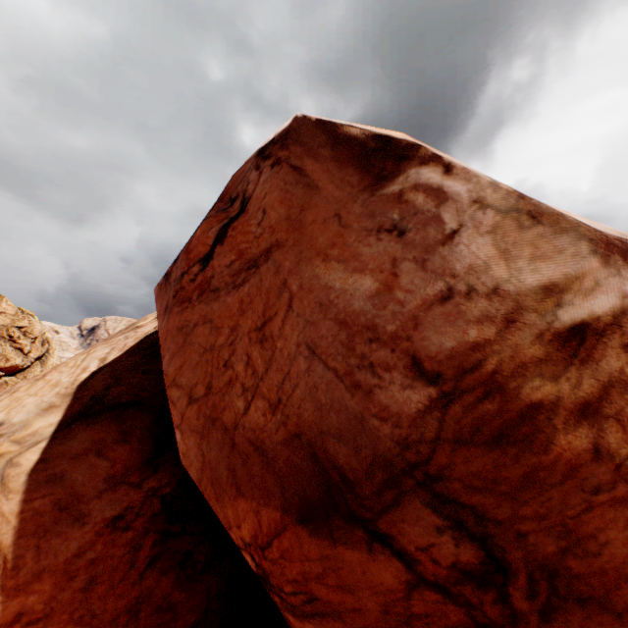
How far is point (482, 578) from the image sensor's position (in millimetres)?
3840

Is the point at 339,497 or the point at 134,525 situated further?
the point at 134,525

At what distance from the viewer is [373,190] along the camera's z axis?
5223mm

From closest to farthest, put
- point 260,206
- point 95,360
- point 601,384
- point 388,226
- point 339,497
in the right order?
1. point 601,384
2. point 339,497
3. point 388,226
4. point 260,206
5. point 95,360

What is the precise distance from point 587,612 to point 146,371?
10.0m

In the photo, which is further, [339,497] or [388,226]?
[388,226]

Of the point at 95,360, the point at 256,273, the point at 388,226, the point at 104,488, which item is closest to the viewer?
the point at 388,226

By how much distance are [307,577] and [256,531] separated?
1.11 metres

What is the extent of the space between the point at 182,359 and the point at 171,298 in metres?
1.91

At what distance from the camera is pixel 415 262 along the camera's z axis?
4.42m

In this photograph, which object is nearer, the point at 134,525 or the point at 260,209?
the point at 260,209

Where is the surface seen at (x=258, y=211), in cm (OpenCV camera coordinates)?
(-120, -222, 679)

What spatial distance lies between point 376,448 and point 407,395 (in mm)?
784

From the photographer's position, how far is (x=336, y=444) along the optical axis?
14.4ft

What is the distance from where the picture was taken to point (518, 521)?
3.64 metres

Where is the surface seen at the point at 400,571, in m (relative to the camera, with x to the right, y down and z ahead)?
(1.15, 3.43, 4.18)

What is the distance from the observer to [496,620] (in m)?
3.78

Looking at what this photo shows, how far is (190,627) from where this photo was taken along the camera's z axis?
7828 millimetres

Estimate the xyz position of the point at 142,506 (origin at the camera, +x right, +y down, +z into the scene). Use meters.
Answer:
(-4.26, 4.79, 7.81)

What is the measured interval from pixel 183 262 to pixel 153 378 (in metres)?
3.61

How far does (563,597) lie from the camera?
357cm

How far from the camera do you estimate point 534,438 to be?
3512mm

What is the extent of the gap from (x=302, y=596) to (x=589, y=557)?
4.01 meters
